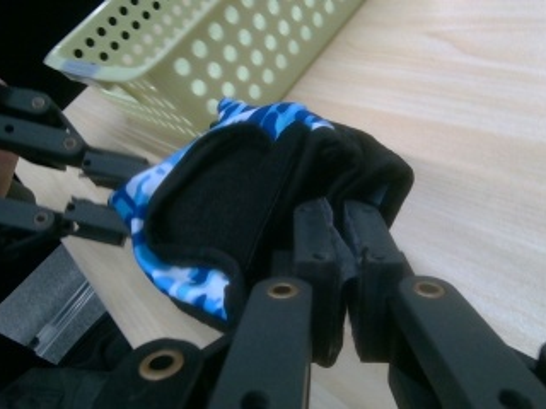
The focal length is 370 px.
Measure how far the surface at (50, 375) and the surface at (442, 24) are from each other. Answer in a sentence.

A straight line from the surface at (50, 375) to the surface at (442, 24) would be 16.8 inches long.

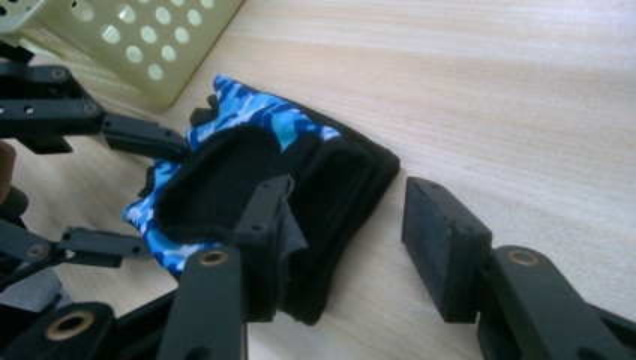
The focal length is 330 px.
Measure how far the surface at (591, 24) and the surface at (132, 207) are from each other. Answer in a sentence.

A straight line from the surface at (591, 24) to the surface at (132, 207) would be 8.0 inches long.

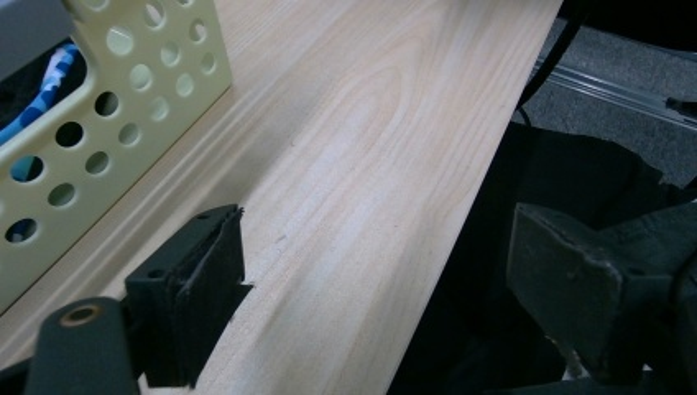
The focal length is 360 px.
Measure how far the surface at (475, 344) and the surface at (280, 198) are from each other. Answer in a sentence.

A straight line from the surface at (475, 344) to the surface at (280, 198) would be 6.7 inches long.

